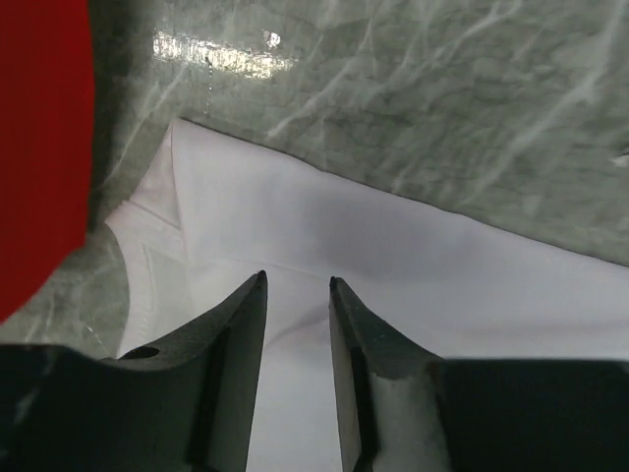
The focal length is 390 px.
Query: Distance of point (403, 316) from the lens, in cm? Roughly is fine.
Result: roughly 21 cm
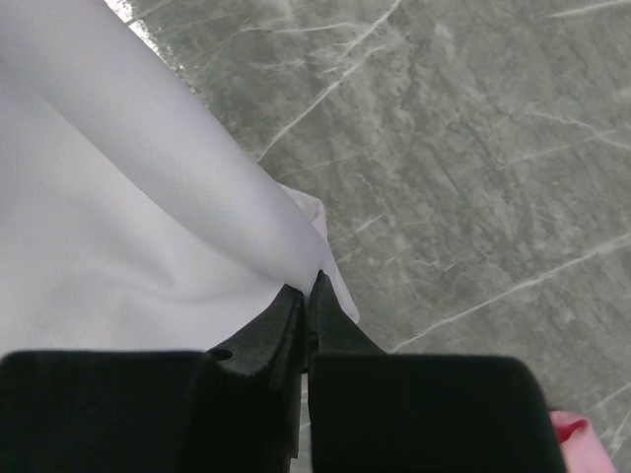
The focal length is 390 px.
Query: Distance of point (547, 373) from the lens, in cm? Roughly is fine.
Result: roughly 26 cm
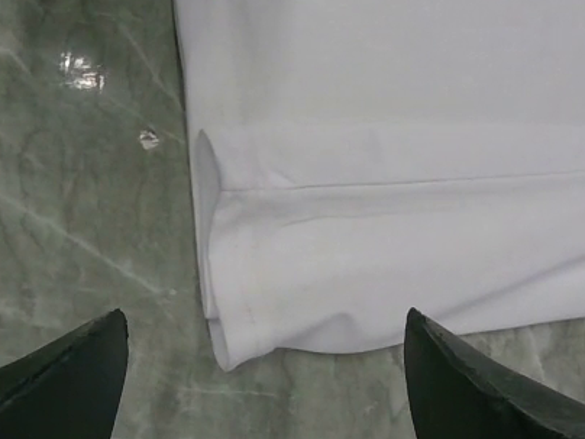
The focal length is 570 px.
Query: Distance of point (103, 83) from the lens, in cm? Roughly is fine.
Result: roughly 21 cm
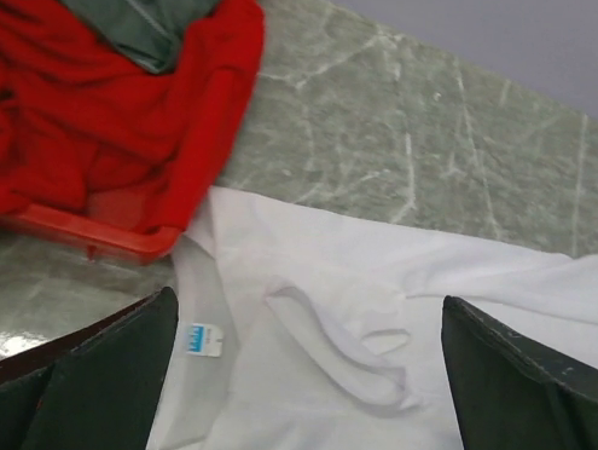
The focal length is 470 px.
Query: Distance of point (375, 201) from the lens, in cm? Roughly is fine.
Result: roughly 51 cm
